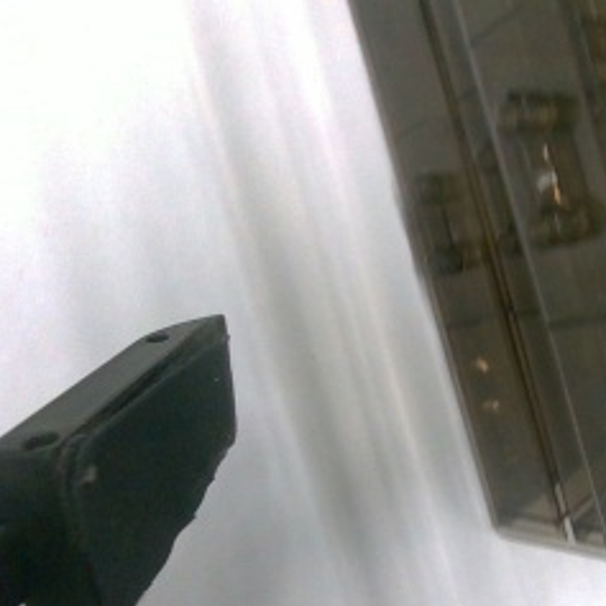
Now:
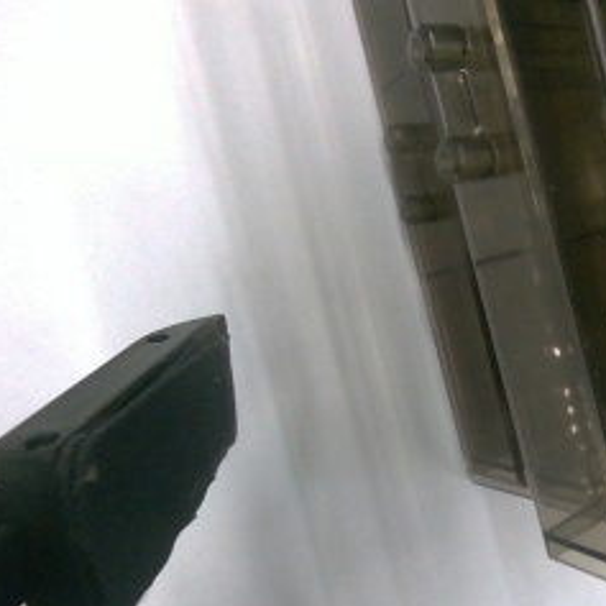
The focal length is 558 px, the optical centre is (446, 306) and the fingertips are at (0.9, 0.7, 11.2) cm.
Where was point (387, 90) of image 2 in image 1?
[401, 141]
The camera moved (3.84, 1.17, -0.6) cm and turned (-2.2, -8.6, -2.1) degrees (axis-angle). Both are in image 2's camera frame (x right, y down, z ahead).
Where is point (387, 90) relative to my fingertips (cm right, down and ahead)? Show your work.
In image 1: (401, 141)
Lens distortion: small
With the camera's turn undone = (401, 141) rotated by (2.2, 8.6, 2.1) degrees = (491, 117)
Shift in x = 491 - 387 = 104 px
Pixels from centre = 491 - 446 = 45 px
Depth = (focal length × move right - pixels from centre × move ahead) / shift = (558 × 3.84 - 45 × (-0.6)) / 104 = (2142.72 - (-27)) / 104 = 2169.72 / 104 = 20.9 cm
Right of the camera = (x - centre x) × depth / focal length = (387 - 446) × 20.9 / 558 = -2.2 cm
Down from the camera = (y - centre y) × depth / focal length = (90 - 306) × 20.9 / 558 = -8.1 cm
From the fingertips = (right, down, depth) - fingertips = (-2.2, -8.1, 20.9) - (0.9, 0.7, 11.2) = (-3.1, -8.8, 9.7) cm
Is that point where the fingertips would close? no
